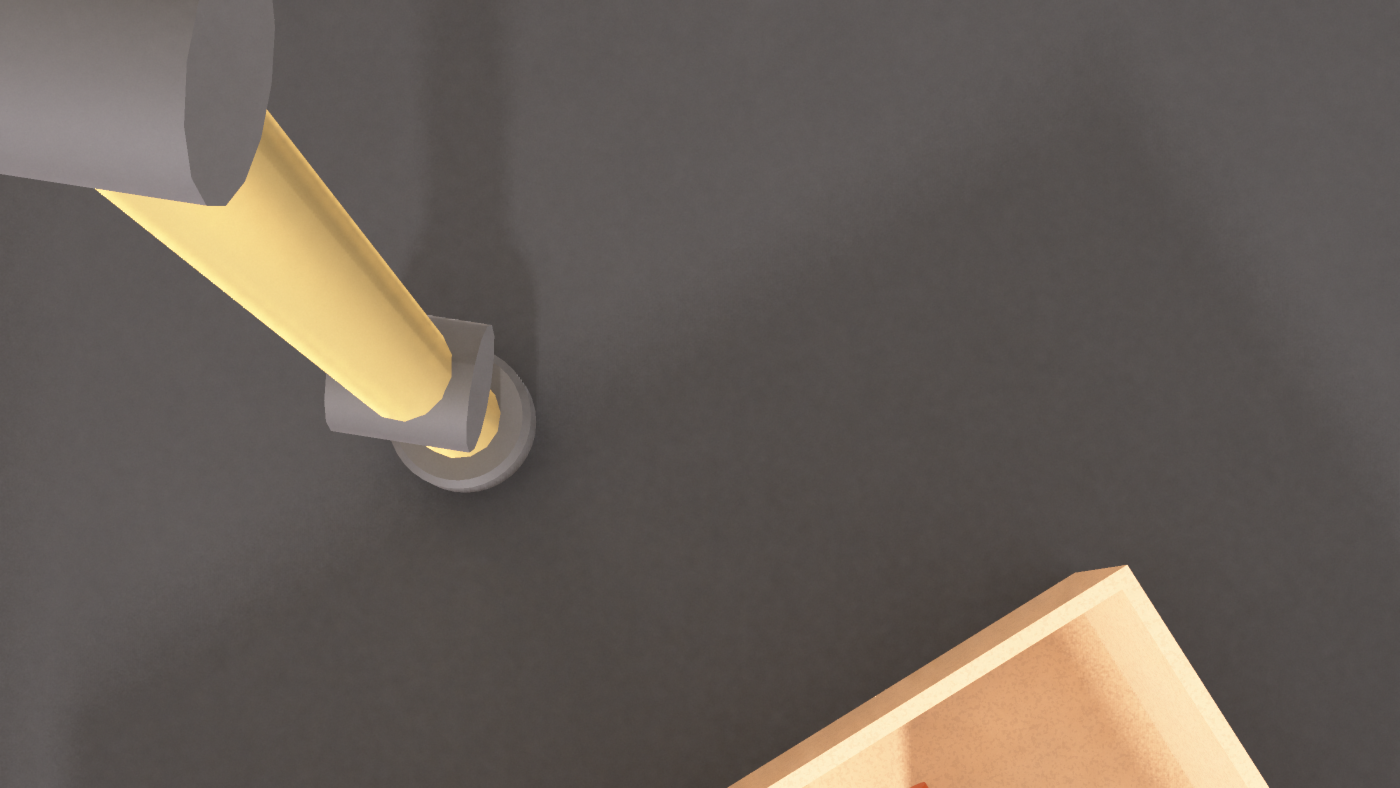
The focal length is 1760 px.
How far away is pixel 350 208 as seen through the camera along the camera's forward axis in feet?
3.174

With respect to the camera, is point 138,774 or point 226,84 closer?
point 226,84

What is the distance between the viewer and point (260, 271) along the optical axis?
1.581ft

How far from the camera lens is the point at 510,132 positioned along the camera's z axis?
38.29 inches

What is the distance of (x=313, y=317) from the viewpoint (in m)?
0.545

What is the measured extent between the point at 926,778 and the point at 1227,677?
0.169 metres

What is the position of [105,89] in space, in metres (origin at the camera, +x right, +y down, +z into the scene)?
(-0.116, -0.059, 0.343)

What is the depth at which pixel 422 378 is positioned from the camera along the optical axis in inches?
27.42

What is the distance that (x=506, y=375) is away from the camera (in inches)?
36.19

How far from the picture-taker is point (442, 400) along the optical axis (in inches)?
29.43

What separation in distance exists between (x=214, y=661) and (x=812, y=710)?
0.319m

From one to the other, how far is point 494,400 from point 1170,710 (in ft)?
1.221

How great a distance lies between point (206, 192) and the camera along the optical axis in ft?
1.195

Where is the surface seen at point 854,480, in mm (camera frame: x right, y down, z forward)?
(83, 47, 946)

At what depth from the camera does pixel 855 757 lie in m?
0.923

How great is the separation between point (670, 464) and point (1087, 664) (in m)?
0.245

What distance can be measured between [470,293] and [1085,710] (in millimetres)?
398

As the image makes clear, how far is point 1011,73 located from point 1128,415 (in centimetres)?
20.0

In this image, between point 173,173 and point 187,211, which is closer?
point 173,173

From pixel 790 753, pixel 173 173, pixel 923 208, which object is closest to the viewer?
pixel 173 173

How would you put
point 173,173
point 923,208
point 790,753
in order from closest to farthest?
point 173,173 < point 790,753 < point 923,208

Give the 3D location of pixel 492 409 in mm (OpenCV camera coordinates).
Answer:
(-105, 8, 886)
